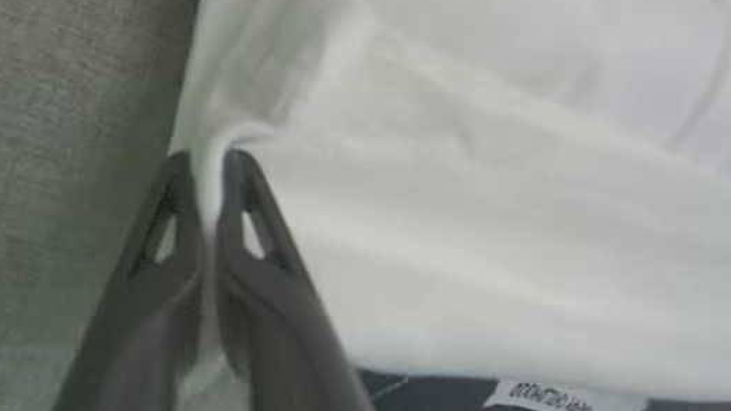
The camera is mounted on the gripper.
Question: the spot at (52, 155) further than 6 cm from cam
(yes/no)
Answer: yes

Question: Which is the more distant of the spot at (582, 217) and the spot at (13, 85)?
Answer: The spot at (582, 217), I'd say.

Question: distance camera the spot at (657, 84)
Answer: Close to 24.4 cm.

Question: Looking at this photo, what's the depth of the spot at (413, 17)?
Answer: I'd estimate 17.6 cm.

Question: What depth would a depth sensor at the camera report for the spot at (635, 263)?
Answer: That's 24.0 cm.

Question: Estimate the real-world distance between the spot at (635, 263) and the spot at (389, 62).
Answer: Somewhere around 11.8 cm.

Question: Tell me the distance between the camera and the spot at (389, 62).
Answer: That's 16.3 cm.

